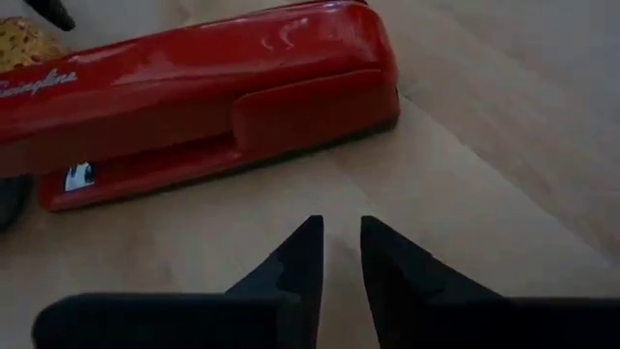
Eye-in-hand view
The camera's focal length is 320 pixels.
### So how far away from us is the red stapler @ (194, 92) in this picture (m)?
0.108 m

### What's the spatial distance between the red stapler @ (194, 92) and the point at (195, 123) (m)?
0.014 m

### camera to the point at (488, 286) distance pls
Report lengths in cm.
11.2 cm

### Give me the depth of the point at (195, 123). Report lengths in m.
0.119 m

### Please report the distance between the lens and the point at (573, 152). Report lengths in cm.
12.0 cm

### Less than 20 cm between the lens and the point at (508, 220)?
yes

